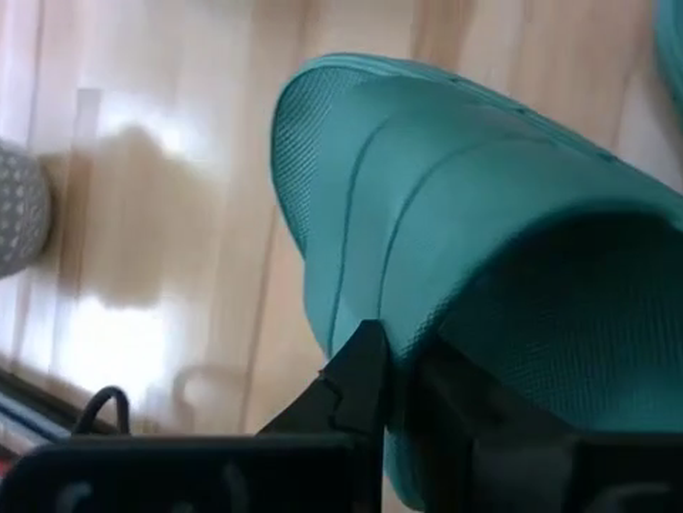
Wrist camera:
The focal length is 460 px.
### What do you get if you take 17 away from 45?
28

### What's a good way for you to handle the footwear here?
Grip it firmly by the edge of the strap and lift slowly so it doesn't twist or slip.

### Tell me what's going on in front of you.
My dark gripper is at the strap of a teal slide sandal above a shiny, light wood surface. The edge of another teal item shows at the top right, and a grey, dotted, rounded object is at the left. There is also a dark bar and a loop of black cable at the lower left.

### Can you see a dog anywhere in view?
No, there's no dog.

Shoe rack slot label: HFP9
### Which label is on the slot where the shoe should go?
The slot on the shoe rack is labelled HFP9.

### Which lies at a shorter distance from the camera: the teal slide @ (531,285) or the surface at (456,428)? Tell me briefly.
The surface at (456,428) is closest.

